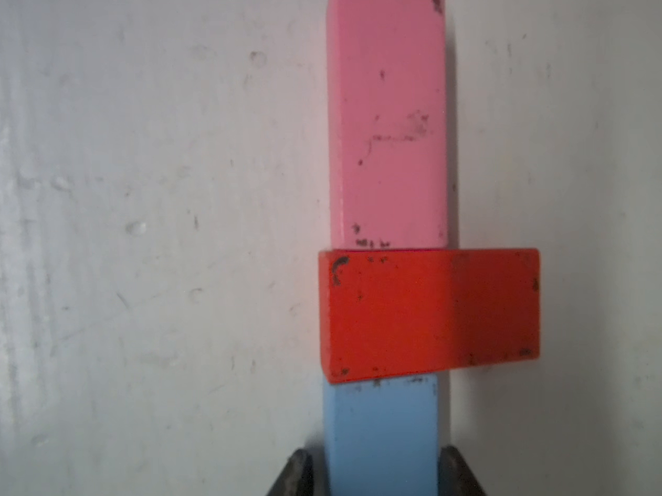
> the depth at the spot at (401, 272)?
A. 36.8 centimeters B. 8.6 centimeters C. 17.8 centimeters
B
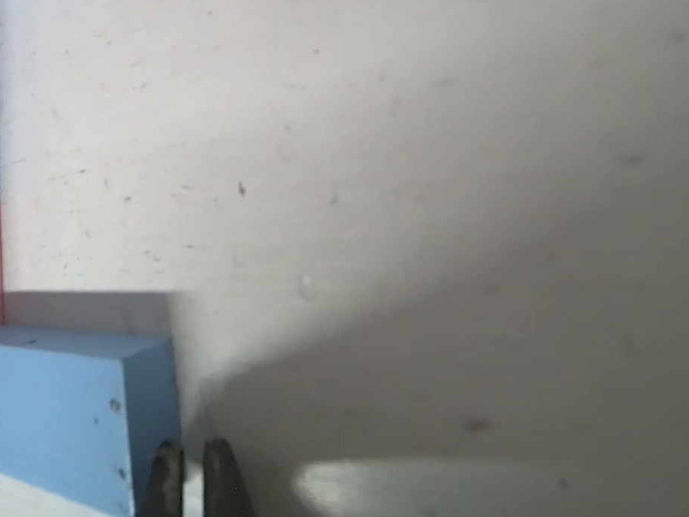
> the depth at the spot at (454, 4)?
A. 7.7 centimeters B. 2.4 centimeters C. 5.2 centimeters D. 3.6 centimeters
A
